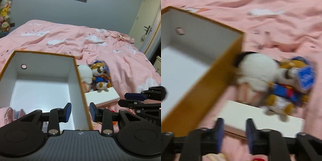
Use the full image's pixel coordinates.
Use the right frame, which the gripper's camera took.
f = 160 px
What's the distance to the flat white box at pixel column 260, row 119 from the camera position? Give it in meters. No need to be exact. 0.29 m.
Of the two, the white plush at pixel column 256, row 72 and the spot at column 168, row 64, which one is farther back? The spot at column 168, row 64.
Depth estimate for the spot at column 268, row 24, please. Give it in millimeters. 528 mm.
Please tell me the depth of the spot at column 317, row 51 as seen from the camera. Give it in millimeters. 481 mm.
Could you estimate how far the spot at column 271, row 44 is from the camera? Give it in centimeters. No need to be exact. 46 cm.
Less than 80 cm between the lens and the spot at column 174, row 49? Yes.
